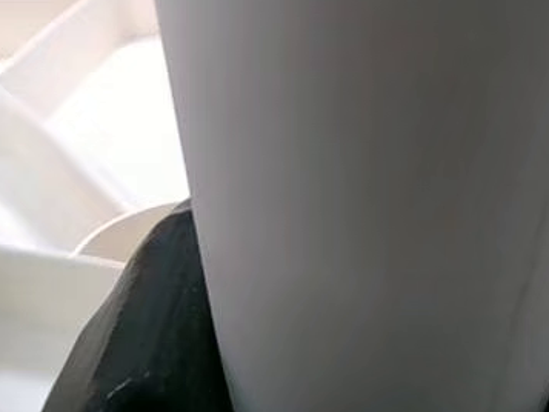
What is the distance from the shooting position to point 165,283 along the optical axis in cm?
6.4

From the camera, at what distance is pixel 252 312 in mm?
58

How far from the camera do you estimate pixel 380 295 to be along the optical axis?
0.176ft

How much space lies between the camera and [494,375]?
0.06 m

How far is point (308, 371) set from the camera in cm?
5.8

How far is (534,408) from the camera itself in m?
0.06

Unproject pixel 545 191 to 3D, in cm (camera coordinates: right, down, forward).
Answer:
(2.6, -0.1, 5.8)

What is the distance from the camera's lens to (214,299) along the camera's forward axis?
62mm

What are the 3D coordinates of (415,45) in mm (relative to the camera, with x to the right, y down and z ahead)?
(13, -15, 54)

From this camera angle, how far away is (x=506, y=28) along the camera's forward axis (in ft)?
0.17

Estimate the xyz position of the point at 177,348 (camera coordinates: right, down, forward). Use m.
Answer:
(-0.009, 0.013, 0.060)

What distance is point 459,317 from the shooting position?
5.4 centimetres
